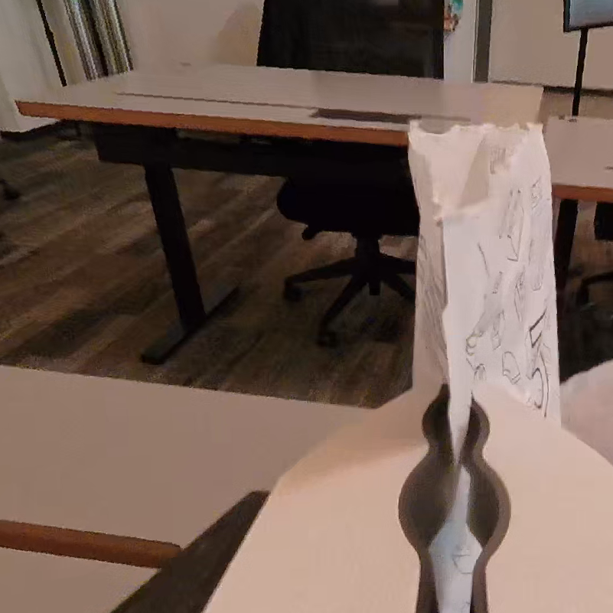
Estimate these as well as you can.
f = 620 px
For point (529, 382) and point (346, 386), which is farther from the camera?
Farther: point (346, 386)

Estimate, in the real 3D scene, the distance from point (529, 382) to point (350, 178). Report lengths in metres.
Roughly 1.53 meters in a straight line.

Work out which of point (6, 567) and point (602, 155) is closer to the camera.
point (6, 567)

